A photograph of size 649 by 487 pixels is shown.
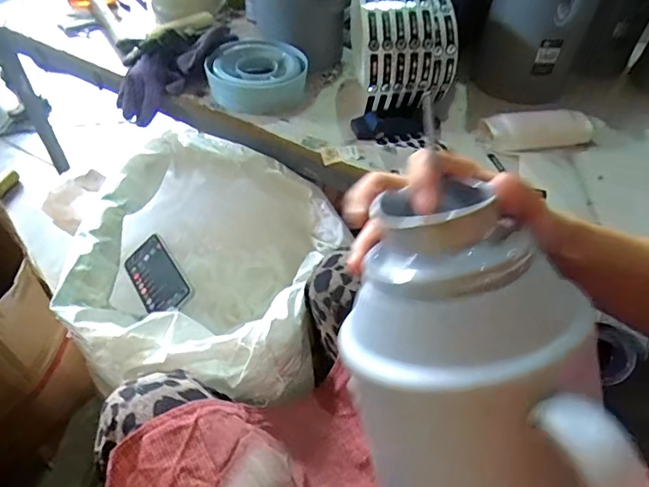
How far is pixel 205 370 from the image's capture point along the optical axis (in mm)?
518

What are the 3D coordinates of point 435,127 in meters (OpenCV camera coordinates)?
(0.166, -0.174, 0.682)

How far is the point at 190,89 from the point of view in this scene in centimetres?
72.5

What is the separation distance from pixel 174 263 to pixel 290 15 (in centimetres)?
45.6

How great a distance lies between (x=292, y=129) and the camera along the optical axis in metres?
0.670

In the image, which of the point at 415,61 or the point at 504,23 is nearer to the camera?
the point at 415,61

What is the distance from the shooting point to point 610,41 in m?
0.788

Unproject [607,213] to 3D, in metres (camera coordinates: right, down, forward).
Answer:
(0.372, -0.040, 0.602)

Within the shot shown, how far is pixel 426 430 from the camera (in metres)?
0.270

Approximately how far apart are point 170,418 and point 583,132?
2.180ft

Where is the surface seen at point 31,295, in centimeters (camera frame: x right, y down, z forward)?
(-41.8, 7.4, 65.2)

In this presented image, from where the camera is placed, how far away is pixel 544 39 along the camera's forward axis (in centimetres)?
66.9

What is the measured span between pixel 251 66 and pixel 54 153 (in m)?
0.656

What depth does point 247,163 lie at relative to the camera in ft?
2.171

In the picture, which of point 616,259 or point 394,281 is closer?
point 394,281

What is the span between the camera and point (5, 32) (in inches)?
33.59

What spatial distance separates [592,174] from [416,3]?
1.111 ft

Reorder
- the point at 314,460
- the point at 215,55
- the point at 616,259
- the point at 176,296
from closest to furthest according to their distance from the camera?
the point at 616,259 < the point at 314,460 < the point at 176,296 < the point at 215,55

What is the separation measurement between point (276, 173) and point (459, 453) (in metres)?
0.490

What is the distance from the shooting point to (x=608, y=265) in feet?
1.154

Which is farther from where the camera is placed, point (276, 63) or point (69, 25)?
point (69, 25)

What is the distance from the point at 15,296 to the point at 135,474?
366mm

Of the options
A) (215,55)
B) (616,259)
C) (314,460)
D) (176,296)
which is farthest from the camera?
(215,55)
